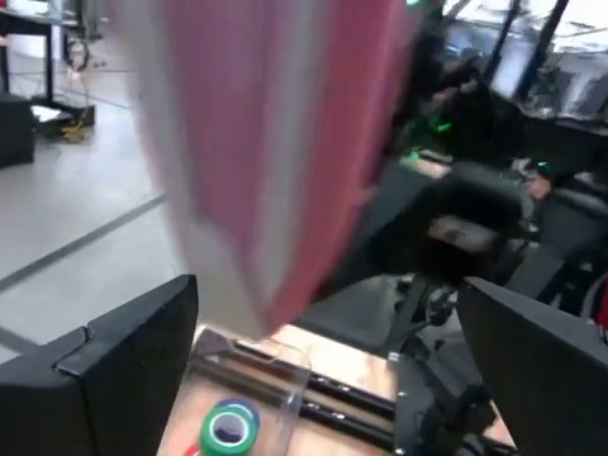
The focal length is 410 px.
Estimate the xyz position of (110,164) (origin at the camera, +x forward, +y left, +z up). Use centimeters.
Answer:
(333.7, 159.9, 52.8)

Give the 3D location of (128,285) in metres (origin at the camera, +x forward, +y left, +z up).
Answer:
(2.054, 0.894, -0.294)

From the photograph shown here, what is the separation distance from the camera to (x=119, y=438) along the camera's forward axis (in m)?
0.067

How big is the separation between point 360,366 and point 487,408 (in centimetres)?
22.9

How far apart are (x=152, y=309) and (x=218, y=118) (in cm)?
4.6

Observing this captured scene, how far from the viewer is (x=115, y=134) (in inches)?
156.77

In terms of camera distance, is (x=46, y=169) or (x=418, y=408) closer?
(x=418, y=408)

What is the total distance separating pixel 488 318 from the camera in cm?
9.4

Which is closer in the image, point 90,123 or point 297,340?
point 297,340

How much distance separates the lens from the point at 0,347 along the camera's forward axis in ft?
5.018

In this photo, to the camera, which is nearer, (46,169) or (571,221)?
(571,221)

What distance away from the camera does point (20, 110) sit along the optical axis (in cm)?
279.5

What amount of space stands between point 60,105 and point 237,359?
12.698 feet

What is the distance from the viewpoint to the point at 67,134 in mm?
3559

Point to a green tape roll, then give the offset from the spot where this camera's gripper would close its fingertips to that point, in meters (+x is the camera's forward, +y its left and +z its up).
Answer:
(227,428), offset (0.364, 0.097, -0.215)

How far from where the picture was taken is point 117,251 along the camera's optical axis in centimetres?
229.9

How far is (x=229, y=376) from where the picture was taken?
600 millimetres
